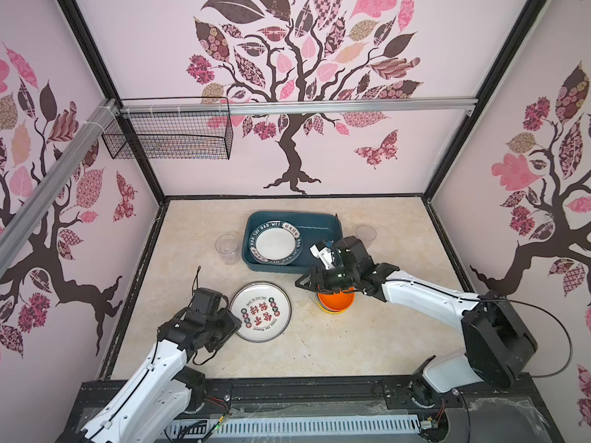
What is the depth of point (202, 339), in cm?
61.2
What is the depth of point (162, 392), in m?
0.608
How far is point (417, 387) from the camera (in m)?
0.666
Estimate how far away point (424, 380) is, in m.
0.651
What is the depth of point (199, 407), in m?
0.733
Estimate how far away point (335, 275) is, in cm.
74.0
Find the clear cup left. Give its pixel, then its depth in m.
(227, 244), 1.047 m
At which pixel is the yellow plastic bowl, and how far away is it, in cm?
(330, 311), 84.9 cm
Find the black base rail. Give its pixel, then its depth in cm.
(513, 408), 73.8 cm
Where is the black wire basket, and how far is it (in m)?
(126, 137), 0.996 m
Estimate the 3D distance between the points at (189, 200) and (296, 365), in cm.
81.6
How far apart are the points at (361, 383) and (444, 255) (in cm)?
56.3
